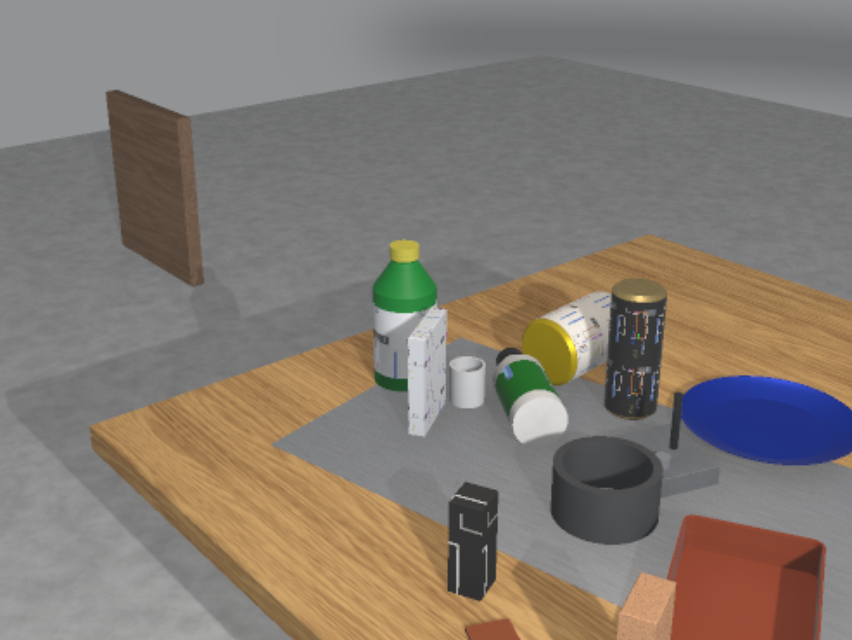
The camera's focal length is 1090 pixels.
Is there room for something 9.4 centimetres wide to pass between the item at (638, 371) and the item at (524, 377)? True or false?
False

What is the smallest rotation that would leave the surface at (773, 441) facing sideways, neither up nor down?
About 90 degrees

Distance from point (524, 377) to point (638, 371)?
About 11.1 centimetres

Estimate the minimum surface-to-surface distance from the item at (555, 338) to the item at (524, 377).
About 1.1 centimetres

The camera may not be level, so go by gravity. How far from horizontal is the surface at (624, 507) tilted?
About 90 degrees

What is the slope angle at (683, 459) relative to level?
About 0 degrees

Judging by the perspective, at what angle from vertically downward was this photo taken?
About 65 degrees

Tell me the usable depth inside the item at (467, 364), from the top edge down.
About 3.6 centimetres

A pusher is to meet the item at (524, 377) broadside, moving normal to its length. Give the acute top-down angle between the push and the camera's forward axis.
About 81 degrees

